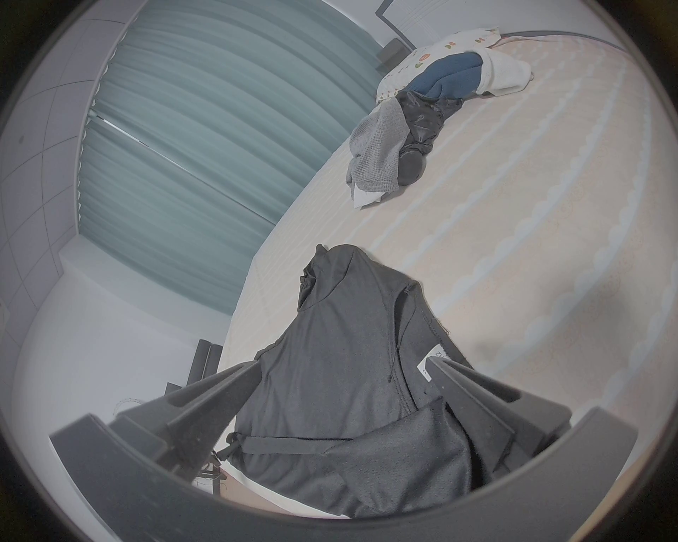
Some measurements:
Is pixel [435, 263] more than 40 cm from where the picture was taken? (Y/N) N
please estimate depth for pixel [411, 180]
Give it in cm. Roughly is fine. 29 cm
which of pixel [290, 345] and pixel [245, 284] does the camera see from farther away pixel [245, 284]
